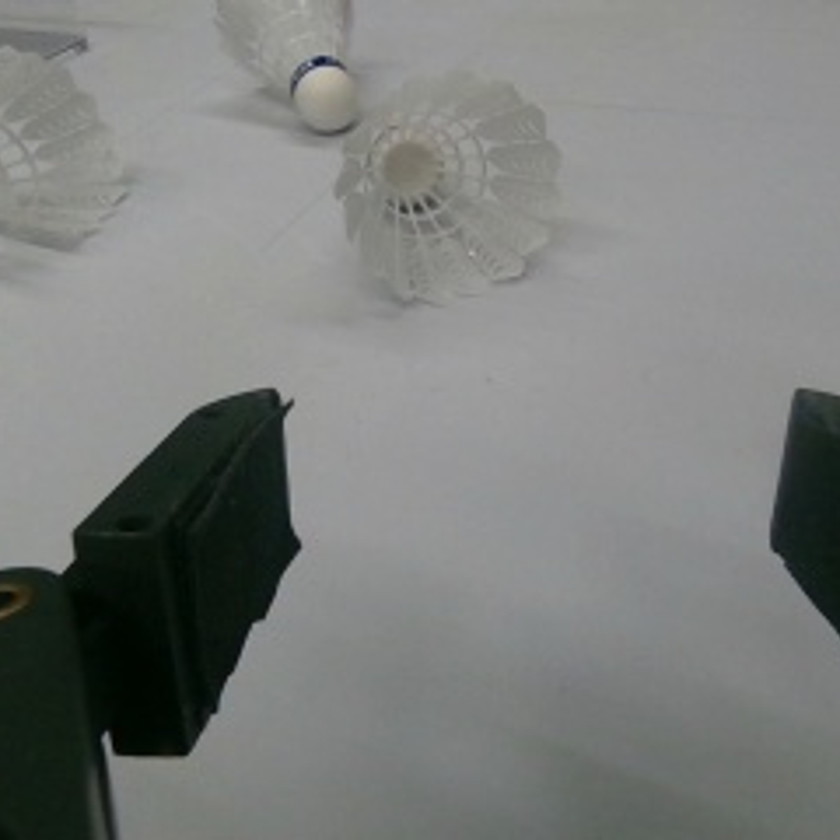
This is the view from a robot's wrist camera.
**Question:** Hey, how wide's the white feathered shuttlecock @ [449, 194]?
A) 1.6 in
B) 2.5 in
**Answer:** B

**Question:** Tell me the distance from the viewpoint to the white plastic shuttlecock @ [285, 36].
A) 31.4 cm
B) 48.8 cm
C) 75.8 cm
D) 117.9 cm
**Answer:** A

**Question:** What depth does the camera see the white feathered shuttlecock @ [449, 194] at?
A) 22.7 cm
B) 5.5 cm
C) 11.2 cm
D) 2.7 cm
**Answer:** A

